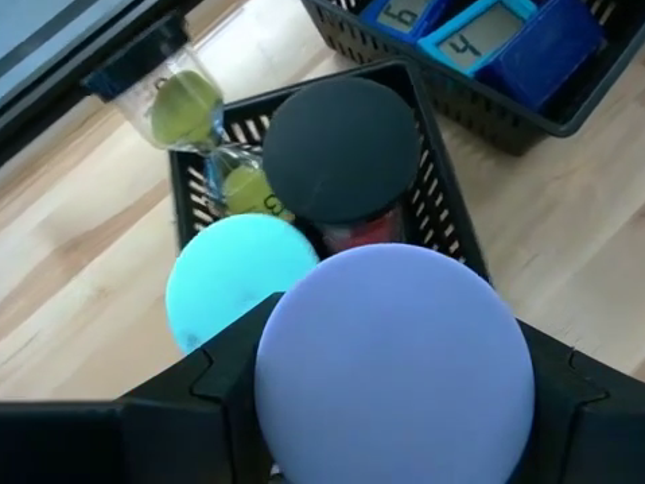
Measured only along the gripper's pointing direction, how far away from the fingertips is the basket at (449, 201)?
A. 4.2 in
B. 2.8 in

B.

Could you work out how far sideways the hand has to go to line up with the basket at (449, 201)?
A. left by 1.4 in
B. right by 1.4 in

B.

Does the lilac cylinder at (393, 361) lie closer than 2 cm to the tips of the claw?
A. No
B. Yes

A.

